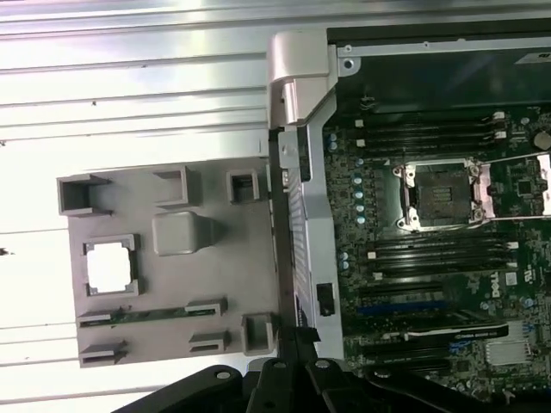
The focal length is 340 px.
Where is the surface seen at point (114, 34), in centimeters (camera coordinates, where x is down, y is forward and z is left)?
(-19.9, 38.0, 17.9)

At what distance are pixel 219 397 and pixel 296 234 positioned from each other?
18.4 centimetres

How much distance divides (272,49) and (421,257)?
0.856 feet

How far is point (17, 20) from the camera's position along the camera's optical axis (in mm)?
378

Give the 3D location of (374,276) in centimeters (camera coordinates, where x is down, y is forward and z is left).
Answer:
(6.8, 35.3, -10.4)

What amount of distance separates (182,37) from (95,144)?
0.506 feet

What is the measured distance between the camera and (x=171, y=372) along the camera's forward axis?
36.6 cm

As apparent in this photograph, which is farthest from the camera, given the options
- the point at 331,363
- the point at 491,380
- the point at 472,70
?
the point at 491,380

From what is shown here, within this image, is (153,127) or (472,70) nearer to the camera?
(472,70)

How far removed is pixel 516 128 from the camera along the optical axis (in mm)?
369

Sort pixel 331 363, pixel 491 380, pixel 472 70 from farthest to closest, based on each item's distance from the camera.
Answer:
1. pixel 491 380
2. pixel 472 70
3. pixel 331 363

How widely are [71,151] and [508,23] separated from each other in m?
0.408

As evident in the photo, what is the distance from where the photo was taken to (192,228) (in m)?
0.231

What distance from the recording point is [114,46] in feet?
1.245

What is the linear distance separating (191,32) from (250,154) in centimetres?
15.5

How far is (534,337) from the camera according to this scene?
360 mm

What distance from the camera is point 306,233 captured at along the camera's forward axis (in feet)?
0.684

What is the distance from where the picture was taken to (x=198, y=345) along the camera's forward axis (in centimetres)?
34.2

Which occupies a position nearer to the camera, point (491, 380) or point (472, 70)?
point (472, 70)

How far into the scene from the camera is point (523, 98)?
351 mm

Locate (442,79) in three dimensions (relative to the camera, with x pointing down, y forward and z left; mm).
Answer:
(-108, 276, -138)

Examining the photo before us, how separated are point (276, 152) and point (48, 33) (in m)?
0.291

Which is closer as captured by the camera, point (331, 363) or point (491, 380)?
point (331, 363)
